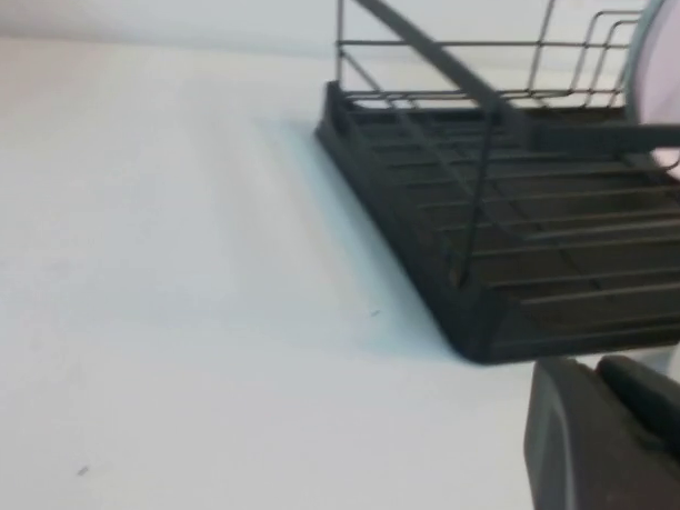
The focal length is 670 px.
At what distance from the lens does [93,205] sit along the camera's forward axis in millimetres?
504

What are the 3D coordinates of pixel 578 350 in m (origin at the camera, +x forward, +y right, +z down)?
(0.419, 0.147, 0.059)

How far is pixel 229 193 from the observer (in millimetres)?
533

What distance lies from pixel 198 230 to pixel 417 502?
10.14 inches

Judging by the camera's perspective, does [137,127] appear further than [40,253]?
Yes

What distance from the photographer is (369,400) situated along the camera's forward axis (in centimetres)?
36.2

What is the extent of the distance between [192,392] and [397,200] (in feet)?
0.713

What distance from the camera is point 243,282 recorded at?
0.439m

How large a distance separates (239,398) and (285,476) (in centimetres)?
5.4

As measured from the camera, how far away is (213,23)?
2.697ft

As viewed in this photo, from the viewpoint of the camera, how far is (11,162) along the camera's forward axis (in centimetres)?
55.4

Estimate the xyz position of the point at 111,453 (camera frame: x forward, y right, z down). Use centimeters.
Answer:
(31.9, -10.7, 9.4)

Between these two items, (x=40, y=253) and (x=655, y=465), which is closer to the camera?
(x=655, y=465)

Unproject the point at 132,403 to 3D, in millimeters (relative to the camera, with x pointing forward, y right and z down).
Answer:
(346, -106, 76)

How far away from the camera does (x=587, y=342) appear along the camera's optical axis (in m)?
0.419

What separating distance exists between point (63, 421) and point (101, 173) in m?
0.266

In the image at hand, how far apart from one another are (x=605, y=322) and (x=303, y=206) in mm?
234

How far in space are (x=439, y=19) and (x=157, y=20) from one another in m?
0.339

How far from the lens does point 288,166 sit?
1.908 ft

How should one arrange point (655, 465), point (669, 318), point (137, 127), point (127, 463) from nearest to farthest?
1. point (655, 465)
2. point (127, 463)
3. point (669, 318)
4. point (137, 127)

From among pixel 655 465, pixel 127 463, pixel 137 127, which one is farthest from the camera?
pixel 137 127

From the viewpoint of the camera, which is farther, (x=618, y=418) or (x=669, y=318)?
(x=669, y=318)

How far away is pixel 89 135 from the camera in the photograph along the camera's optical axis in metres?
0.606
